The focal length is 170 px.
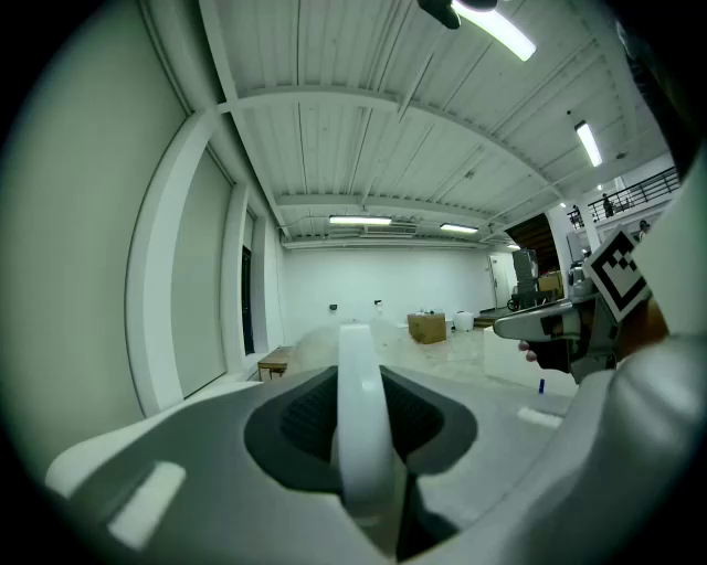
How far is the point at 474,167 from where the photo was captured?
1.818m

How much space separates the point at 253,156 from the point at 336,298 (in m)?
2.916

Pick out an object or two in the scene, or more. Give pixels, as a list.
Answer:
- flat white handle (359, 409)

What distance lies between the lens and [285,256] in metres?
3.523

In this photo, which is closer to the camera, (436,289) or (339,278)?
(339,278)

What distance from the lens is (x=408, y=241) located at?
374.5 centimetres

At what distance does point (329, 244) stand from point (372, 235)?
0.950m

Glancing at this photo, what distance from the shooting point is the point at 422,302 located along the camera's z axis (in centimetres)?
403.5

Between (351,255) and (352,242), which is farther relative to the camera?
(351,255)

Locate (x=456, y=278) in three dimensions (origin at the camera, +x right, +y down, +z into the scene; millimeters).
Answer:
(2859, -188, 4337)

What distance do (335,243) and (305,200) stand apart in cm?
123.6

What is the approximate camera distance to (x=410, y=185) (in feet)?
7.669

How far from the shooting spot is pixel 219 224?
4.351ft

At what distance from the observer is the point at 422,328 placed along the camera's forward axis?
3.373 meters

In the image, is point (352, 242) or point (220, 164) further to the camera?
point (352, 242)

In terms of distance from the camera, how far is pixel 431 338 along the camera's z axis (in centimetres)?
325.7

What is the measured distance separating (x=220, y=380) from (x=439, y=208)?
12.796 ft

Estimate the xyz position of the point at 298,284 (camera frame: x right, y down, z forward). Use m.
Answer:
(-1.236, -0.023, 3.507)
